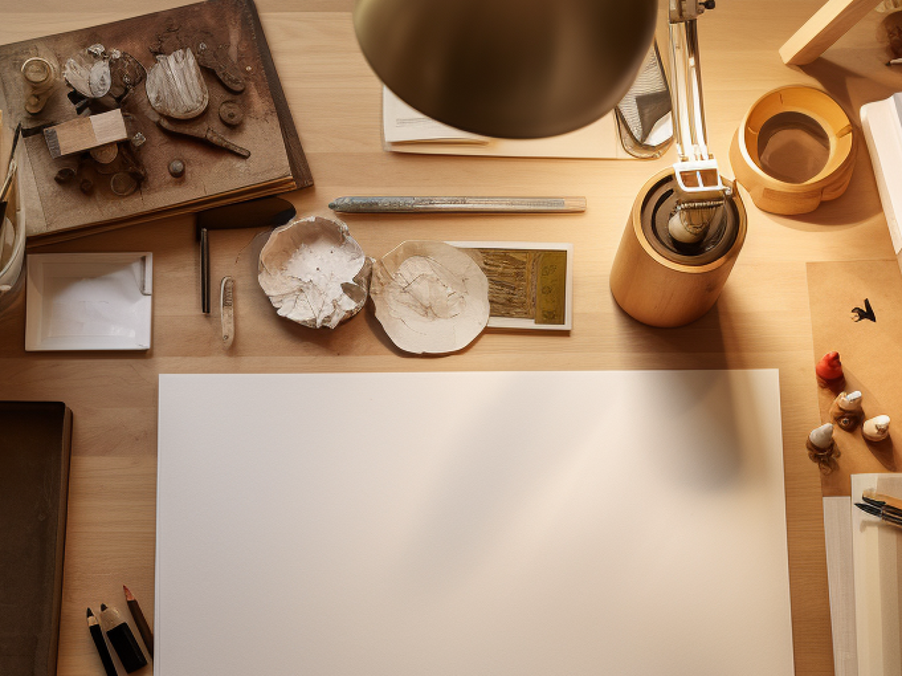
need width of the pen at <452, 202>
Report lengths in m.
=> Around 0.012 m, I'd say.
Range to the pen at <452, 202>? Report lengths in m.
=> Roughly 1.065 m from the viewpoint.
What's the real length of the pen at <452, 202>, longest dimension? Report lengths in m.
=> Best guess, 0.186 m.
